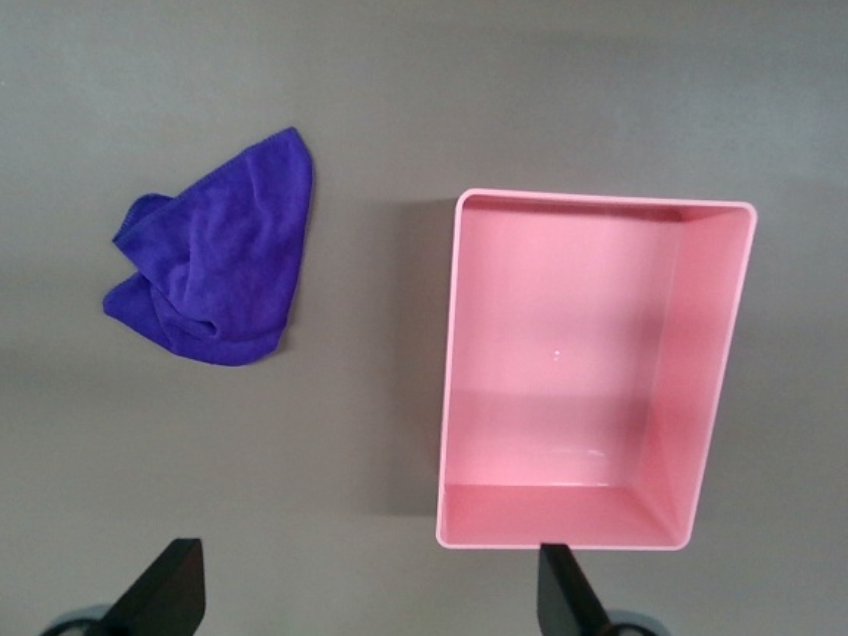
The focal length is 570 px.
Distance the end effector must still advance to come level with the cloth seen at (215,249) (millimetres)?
367

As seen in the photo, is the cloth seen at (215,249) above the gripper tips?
yes

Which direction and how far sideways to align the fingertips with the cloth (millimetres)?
166 left

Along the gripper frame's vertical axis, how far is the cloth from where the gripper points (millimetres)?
106 up

